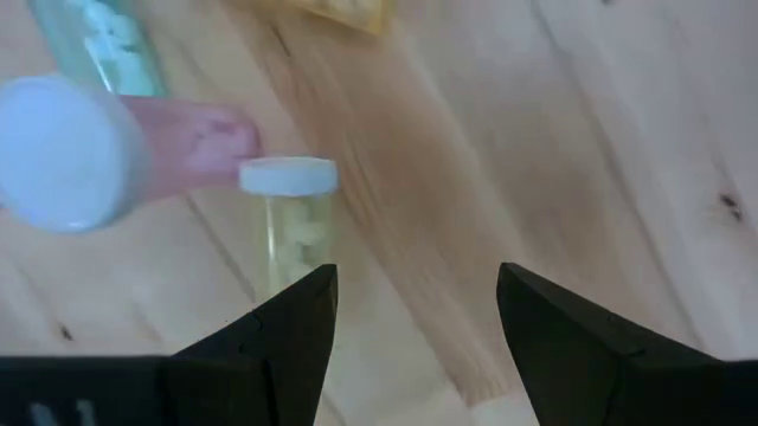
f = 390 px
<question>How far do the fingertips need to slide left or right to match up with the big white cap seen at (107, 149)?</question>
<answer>Left 5.7 centimetres</answer>
